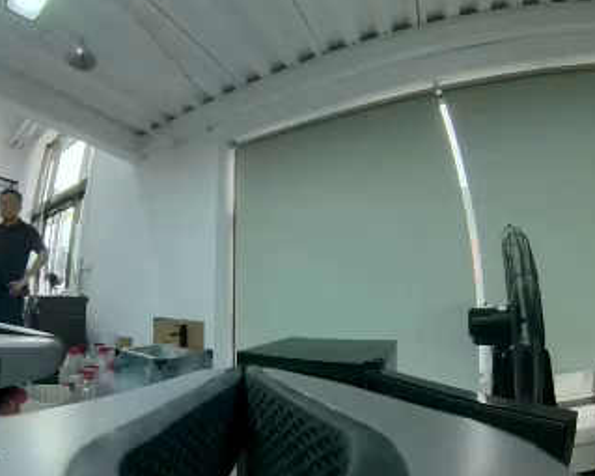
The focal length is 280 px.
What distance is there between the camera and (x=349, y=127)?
81.30 inches

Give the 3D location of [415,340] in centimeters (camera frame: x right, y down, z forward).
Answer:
(73.6, 62.6, 166.0)

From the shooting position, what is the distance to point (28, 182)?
5.226m

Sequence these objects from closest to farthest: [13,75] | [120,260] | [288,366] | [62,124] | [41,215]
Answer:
[288,366]
[13,75]
[62,124]
[120,260]
[41,215]

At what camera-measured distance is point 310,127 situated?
2.207m

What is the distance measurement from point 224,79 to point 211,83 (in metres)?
0.117

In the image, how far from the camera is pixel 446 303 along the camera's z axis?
1626 mm

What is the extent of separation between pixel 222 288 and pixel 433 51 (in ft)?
7.553

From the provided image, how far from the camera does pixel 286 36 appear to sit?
1.710 metres

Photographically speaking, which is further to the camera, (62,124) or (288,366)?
(62,124)

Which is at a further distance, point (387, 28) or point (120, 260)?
point (120, 260)

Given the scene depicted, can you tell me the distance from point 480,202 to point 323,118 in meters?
1.283

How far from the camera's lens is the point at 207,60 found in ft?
5.981

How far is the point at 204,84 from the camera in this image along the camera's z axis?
207.5 cm

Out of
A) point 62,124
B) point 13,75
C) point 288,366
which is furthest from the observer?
point 62,124

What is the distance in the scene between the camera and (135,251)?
249.7 cm

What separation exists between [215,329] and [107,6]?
7.737ft

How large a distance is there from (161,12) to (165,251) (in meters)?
1.885

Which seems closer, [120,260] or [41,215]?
[120,260]

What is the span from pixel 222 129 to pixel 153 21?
1.062m

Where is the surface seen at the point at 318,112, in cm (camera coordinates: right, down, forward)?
(17.7, -96.5, 208.0)

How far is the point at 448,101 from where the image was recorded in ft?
5.867

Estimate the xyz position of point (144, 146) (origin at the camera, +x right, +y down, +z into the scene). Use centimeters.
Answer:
(-160.0, -98.4, 260.4)
